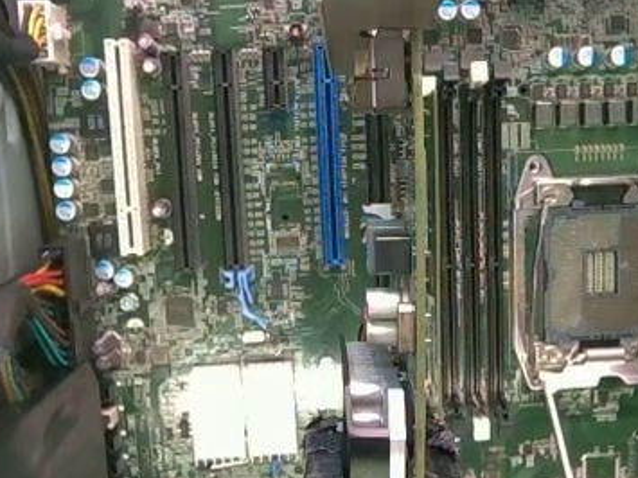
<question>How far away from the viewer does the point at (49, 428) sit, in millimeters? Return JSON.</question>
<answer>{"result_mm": 236}</answer>
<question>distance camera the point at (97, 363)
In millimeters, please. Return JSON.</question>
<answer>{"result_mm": 295}</answer>
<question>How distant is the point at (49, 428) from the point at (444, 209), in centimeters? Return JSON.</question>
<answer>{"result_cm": 17}</answer>
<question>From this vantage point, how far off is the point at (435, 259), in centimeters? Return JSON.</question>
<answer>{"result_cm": 30}</answer>
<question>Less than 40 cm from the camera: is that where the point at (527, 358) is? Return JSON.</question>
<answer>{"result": true}</answer>
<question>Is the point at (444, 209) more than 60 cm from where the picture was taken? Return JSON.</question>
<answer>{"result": false}</answer>
